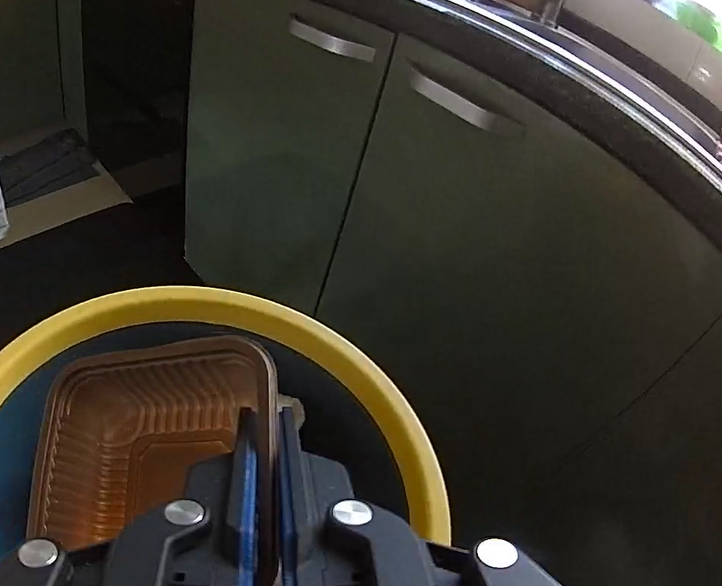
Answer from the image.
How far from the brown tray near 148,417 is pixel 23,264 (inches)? 45.2 in
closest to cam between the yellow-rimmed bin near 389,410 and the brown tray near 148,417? the brown tray
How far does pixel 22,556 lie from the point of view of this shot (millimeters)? 52 mm
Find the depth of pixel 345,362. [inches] 9.3 in
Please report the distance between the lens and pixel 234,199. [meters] 0.773 m
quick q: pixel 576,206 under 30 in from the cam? yes
